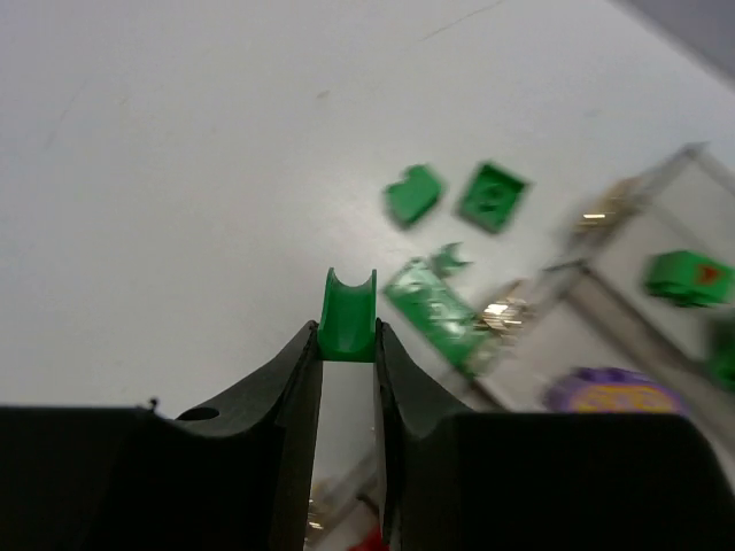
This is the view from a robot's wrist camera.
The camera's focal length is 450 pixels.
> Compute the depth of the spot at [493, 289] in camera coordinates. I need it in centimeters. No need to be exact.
28 centimeters
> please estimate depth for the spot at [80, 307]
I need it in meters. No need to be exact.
0.30 meters
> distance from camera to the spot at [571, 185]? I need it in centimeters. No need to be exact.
28 centimeters
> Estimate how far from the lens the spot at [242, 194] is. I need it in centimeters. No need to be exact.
30 centimeters
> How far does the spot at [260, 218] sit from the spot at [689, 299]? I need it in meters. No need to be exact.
0.26 meters
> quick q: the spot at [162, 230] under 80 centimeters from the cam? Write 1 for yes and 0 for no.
1
